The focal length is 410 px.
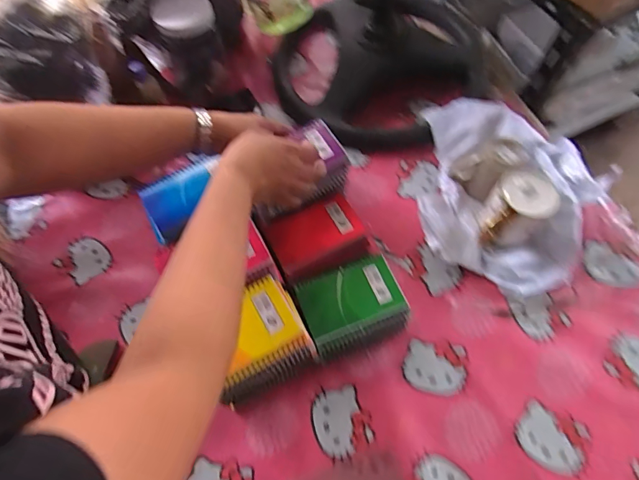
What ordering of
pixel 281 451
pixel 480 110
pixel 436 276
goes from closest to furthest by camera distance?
1. pixel 281 451
2. pixel 436 276
3. pixel 480 110

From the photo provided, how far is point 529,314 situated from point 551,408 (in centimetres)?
12.3

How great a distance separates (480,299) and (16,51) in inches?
27.40

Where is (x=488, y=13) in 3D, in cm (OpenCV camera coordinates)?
(40.7, -54.4, 98.0)

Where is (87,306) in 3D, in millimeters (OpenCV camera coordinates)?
(-343, 98, 603)

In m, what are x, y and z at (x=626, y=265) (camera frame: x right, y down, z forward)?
(0.445, 0.037, 0.591)

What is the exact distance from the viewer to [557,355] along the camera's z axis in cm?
55.3

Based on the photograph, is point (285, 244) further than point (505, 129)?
No

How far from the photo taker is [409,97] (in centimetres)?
75.4

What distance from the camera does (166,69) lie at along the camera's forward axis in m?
0.802

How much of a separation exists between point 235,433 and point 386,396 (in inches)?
7.93

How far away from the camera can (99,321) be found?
591 millimetres

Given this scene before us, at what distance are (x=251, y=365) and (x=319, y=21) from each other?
712 millimetres

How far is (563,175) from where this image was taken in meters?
0.624

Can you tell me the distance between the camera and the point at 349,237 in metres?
0.581

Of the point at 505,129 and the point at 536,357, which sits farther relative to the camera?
the point at 505,129

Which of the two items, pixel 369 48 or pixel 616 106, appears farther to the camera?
pixel 616 106

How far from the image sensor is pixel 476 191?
0.660 meters

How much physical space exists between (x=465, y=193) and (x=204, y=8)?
0.531m

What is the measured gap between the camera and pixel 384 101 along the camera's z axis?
749 mm

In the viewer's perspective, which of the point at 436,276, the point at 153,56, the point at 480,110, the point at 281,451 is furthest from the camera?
the point at 153,56

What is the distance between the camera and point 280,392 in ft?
1.783

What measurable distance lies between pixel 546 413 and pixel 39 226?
799 millimetres
